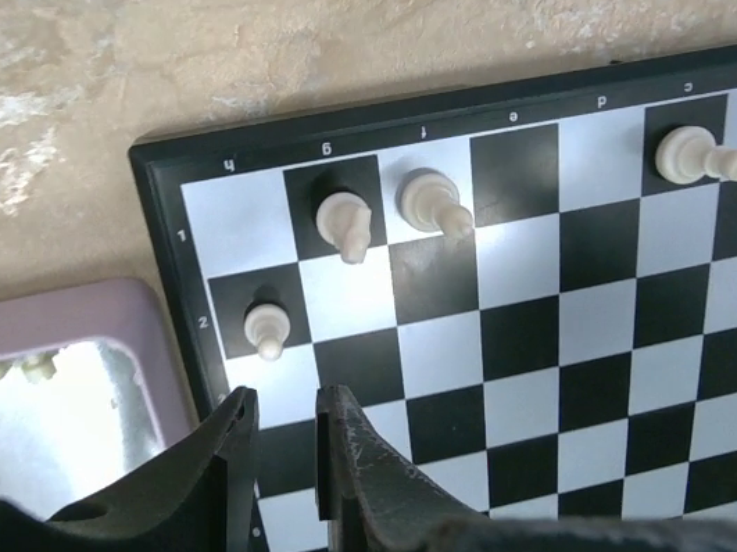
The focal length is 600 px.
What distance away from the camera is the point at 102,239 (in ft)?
0.67

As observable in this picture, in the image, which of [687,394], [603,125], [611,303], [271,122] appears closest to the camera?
[271,122]

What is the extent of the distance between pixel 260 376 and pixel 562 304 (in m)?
0.12

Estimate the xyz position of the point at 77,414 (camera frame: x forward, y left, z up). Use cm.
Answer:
(21.9, 11.2, -5.3)

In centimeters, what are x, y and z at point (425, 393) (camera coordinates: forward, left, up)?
(23.3, -2.2, -4.6)

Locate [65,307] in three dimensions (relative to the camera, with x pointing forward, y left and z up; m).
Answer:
(0.185, 0.098, -0.010)

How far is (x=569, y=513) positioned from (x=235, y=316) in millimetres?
177

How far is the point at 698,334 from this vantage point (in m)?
0.25

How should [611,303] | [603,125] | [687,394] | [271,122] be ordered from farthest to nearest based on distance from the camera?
1. [687,394]
2. [611,303]
3. [603,125]
4. [271,122]

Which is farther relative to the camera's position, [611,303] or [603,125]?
[611,303]

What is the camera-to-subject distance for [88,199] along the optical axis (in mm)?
198

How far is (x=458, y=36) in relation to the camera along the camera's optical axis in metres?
0.21

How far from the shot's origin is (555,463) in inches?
10.16

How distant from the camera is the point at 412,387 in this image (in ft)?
0.76

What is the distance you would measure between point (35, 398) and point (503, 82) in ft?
0.66

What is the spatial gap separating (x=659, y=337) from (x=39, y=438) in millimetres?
249

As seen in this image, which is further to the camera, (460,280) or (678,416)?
(678,416)

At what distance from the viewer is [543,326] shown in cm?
23.4

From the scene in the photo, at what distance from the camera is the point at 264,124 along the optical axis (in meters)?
0.19

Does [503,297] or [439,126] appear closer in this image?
[439,126]

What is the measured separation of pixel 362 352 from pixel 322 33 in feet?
0.36

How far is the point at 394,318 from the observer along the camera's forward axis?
21.9 cm

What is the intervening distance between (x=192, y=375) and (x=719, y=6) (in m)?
0.23
